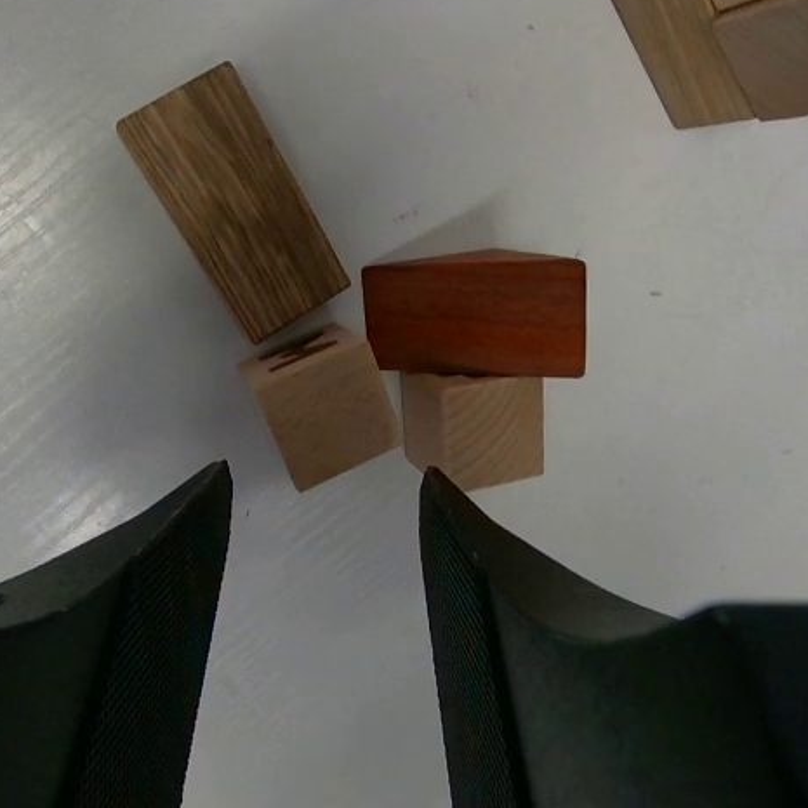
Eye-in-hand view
[request] If a laser pointer's dot moved from the light tan wooden cube at column 317, row 405 to the reddish-brown wooden wedge on a screen displaying this picture, would it travel right or left?
[reply] right
[request] Supposing the image were spun a quarter turn four times, would the reddish-brown wooden wedge lie to the left or right of the light tan wooden cube at column 317, row 405?
[reply] right
